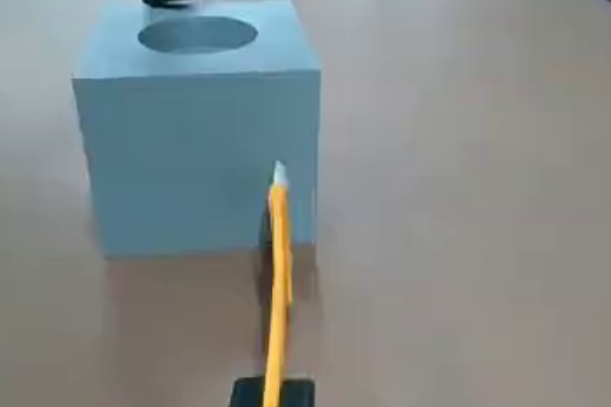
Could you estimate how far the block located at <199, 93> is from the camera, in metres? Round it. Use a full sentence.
From where the picture was taken, the block located at <199, 93> is about 0.24 metres away.
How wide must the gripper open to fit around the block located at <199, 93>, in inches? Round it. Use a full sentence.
The real width of the block located at <199, 93> is roughly 3 inches.
